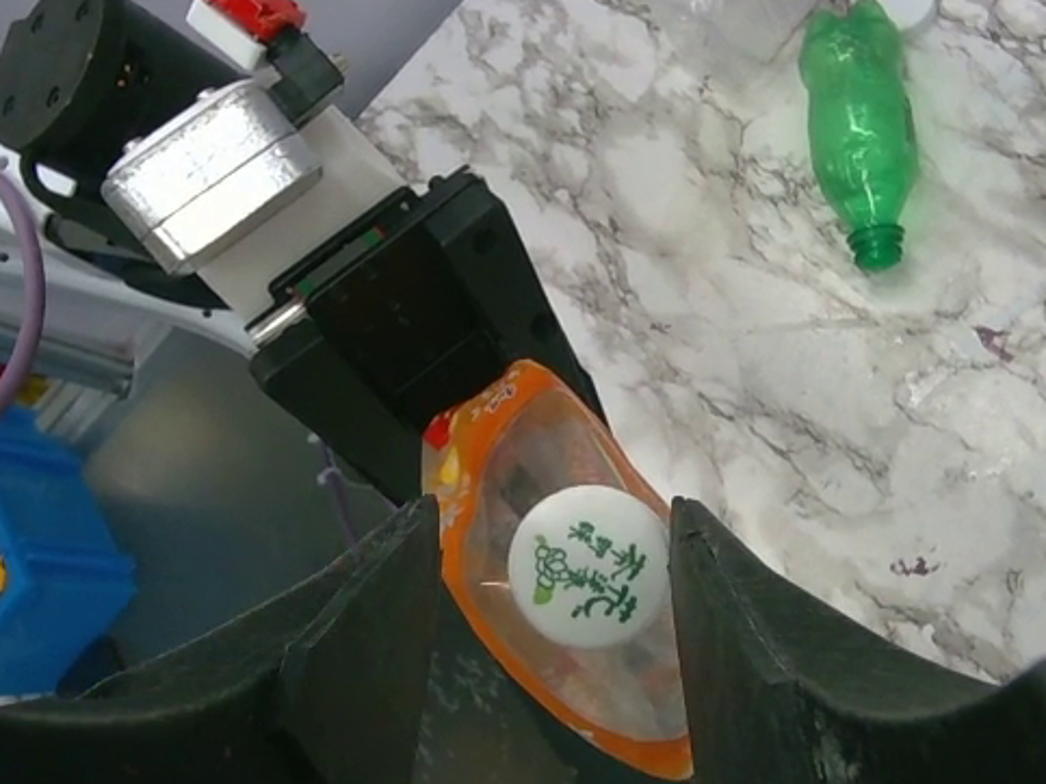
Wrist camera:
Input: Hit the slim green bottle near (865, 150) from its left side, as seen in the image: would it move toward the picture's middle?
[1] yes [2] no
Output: 2
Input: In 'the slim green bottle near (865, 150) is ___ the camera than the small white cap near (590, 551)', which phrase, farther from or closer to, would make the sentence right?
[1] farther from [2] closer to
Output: 1
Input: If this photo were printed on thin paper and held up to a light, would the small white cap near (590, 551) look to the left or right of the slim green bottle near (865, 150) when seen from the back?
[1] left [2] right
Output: 2
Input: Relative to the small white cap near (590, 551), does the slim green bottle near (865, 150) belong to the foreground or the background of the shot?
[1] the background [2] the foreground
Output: 1
